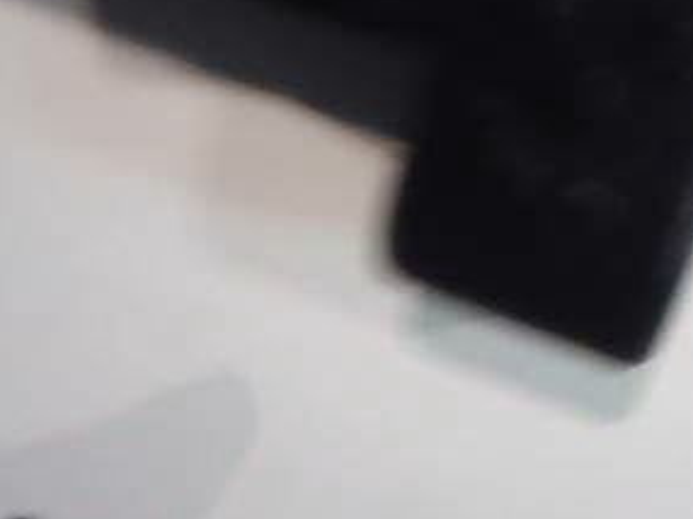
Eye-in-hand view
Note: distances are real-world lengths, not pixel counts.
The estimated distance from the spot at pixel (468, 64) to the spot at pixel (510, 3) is 9 millimetres.
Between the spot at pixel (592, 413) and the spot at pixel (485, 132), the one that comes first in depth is the spot at pixel (485, 132).
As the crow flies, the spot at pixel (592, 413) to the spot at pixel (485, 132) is 68 millimetres.
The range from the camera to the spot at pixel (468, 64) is 133 millimetres.
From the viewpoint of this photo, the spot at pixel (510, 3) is 130 millimetres away.
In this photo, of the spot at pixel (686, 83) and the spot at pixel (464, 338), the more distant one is the spot at pixel (464, 338).
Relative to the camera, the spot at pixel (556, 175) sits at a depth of 129 millimetres.
